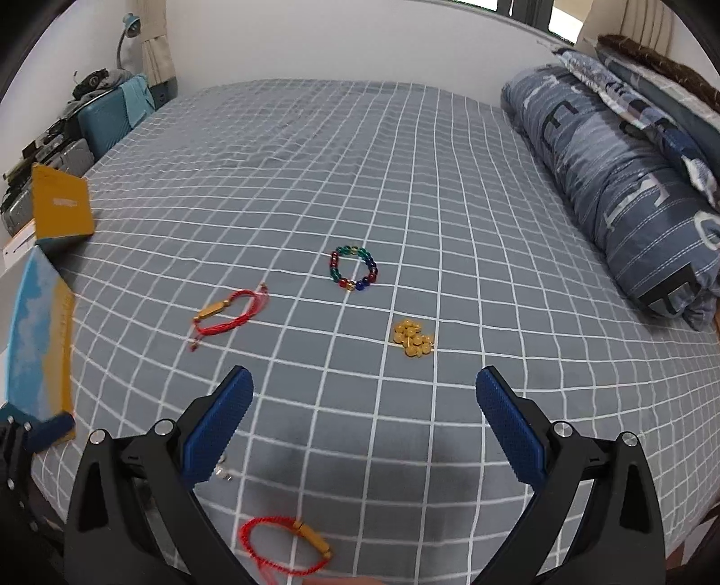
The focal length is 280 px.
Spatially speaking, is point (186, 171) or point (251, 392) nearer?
point (251, 392)

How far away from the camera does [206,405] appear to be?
74 mm

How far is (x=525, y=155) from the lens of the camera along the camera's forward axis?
624mm

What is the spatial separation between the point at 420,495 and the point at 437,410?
0.256 ft

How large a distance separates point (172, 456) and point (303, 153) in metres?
0.585

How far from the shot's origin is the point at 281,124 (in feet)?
2.058

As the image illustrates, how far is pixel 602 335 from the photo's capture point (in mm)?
269

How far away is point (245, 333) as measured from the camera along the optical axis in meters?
0.254

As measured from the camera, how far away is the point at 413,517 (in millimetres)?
165

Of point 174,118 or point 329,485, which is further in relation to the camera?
point 174,118

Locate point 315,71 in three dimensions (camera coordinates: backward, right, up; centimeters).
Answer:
(-78.4, -19.6, 83.5)

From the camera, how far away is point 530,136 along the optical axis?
0.612m

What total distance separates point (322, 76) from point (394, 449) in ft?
3.727

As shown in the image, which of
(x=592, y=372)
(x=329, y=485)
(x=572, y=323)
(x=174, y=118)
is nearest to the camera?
(x=329, y=485)

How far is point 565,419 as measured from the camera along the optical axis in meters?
0.208

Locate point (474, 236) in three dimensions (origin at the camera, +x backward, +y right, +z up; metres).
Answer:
(-0.387, 0.161, 0.085)

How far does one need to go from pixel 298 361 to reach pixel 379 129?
24.39 inches

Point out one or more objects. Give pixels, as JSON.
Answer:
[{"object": "folded blue quilt", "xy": [617, 194]}, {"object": "gold tube", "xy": [312, 539]}]
